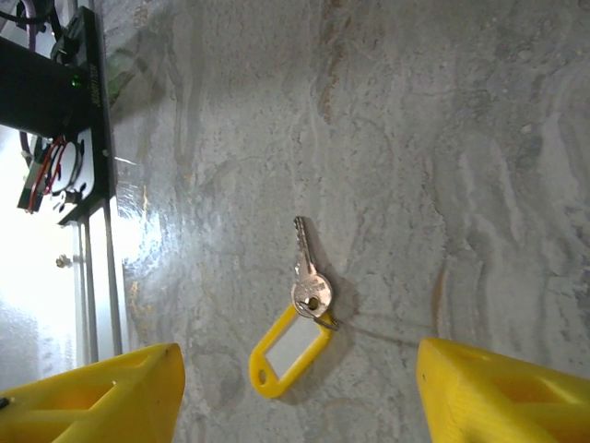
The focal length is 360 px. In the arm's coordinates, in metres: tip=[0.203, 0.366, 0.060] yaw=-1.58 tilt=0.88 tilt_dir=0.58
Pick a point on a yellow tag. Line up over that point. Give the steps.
Yellow tag: at (296, 339)
Spot straight below the gripper: (368, 345)
Offset right in the picture ≈ -0.032 m
Offset up in the picture ≈ 0.002 m
Picture right, in the arm's axes = (cos(yaw), sin(yaw)) = (cos(-1.58), sin(-1.58)) = (-0.009, -1.000)
Picture up, in the arm's axes = (-sin(yaw), cos(yaw)) = (1.000, -0.009)
Move = offset right · picture right + offset up · picture up = -0.032 · (-0.009, -1.000) + 0.002 · (1.000, -0.009) = (0.002, 0.032) m
New position = tip + move = (0.203, 0.366) + (0.002, 0.032) = (0.205, 0.398) m
Distance to move = √(0.002² + 0.032²) = 0.032 m
Lined up to begin with (within 0.02 m)? 0.032 ≥ 0.02, so no
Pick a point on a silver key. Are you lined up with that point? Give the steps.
Silver key: at (312, 290)
Spot straight below the gripper: (368, 345)
Offset right in the picture ≈ -0.023 m
Offset up in the picture ≈ 0.021 m
Picture right, in the arm's axes = (cos(yaw), sin(yaw)) = (cos(-1.58), sin(-1.58)) = (-0.009, -1.000)
Picture up, in the arm's axes = (-sin(yaw), cos(yaw)) = (1.000, -0.009)
Move = offset right · picture right + offset up · picture up = -0.023 · (-0.009, -1.000) + 0.021 · (1.000, -0.009) = (0.021, 0.023) m
New position = tip + move = (0.203, 0.366) + (0.021, 0.023) = (0.224, 0.389) m
Distance to move = √(0.021² + 0.023²) = 0.031 m
Lined up (within 0.02 m)? 0.031 ≥ 0.02, so no
